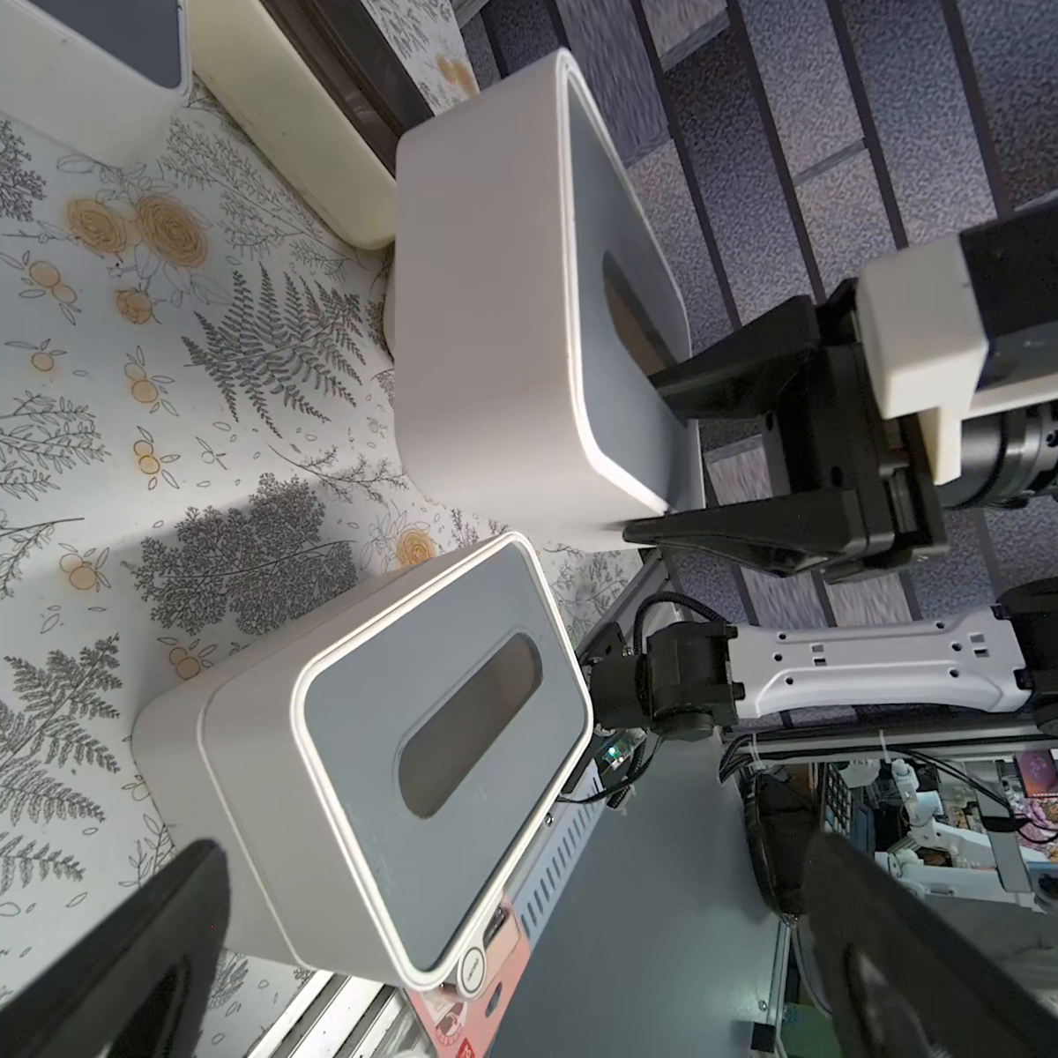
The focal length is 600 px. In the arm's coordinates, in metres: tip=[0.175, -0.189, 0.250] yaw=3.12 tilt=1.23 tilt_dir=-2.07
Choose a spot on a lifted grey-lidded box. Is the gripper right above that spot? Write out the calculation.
Lifted grey-lidded box: pixel (483, 312)
Where the gripper would land: (13, 880)
Offset right in the picture ≈ 0.004 m
Offset up in the picture ≈ 0.131 m
Picture right, in the arm's axes = (cos(yaw), sin(yaw)) = (cos(3.12), sin(3.12)) = (-1.000, 0.022)
Picture up, in the arm's axes = (-sin(yaw), cos(yaw)) = (-0.022, -1.000)
Move = offset right * picture right + offset up * picture up = 0.004 * (-1.000, 0.022) + 0.131 * (-0.022, -1.000) = (-0.007, -0.131) m
New position = tip + move = (0.175, -0.189) + (-0.007, -0.131) = (0.168, -0.320) m
Distance to move = sqrt((-0.007)^2 + (-0.131)^2) = 0.131 m
Lined up (within 0.02 m)? 0.131 >= 0.02, so no
